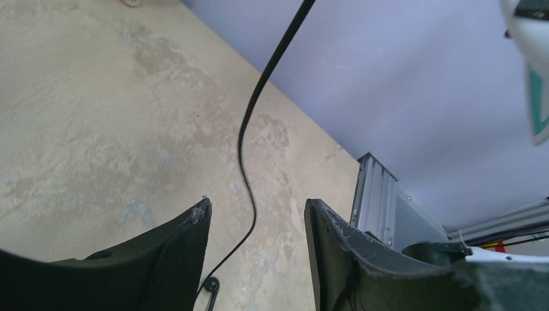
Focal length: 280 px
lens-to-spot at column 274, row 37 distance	52.5cm.
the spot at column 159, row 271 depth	7.9cm.
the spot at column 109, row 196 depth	27.8cm.
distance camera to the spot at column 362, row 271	6.7cm.
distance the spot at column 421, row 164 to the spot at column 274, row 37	40.2cm.
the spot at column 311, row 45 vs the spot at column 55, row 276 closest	The spot at column 55, row 276.
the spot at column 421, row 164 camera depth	59.5cm.
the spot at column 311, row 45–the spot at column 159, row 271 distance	50.5cm.
